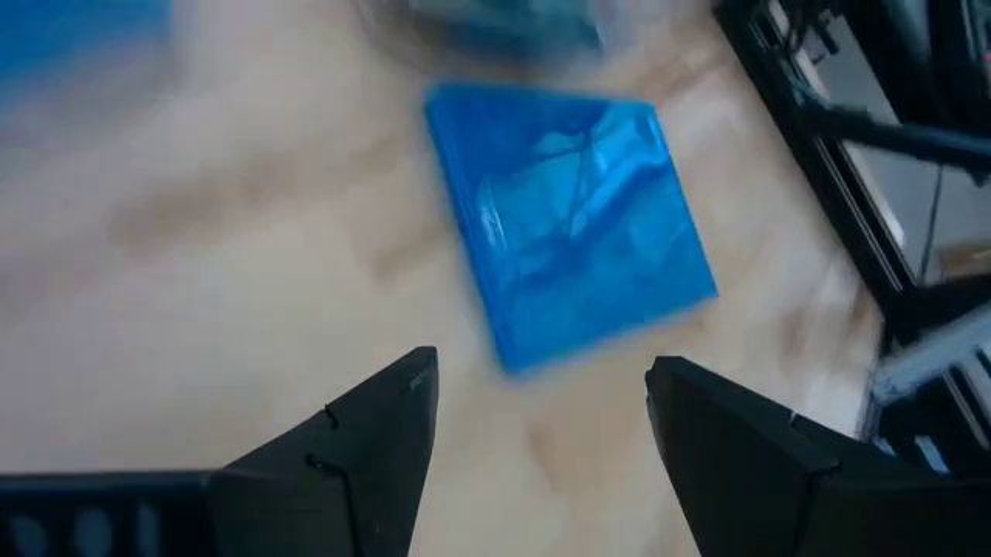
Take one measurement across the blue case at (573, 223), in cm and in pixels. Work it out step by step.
Physical size ≈ 16.2 cm
Endpoints: (526, 88), (612, 333)
Size in the image = √((612 - 526)² + (333 - 88)²) = 260 px
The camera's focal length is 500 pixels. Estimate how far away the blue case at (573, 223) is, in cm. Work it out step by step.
Depth = focal length × physical size / size in the image = 500 × 16.2 / 260 = 31.2 cm
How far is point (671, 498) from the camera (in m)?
0.303
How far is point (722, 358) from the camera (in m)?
0.379
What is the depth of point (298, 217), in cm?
20.7
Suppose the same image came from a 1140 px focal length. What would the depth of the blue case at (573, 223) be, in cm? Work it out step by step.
Depth = focal length × physical size / size in the image = 1140 × 16.2 / 260 = 71.0 cm
